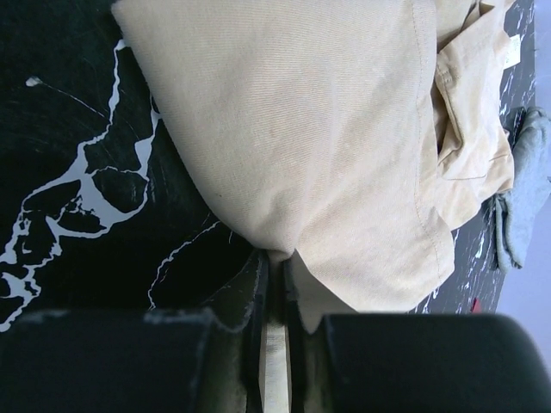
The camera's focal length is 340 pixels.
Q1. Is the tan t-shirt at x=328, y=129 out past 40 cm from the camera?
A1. no

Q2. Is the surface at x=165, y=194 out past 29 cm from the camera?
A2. no

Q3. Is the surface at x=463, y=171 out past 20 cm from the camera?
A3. yes

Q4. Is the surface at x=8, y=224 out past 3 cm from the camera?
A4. yes

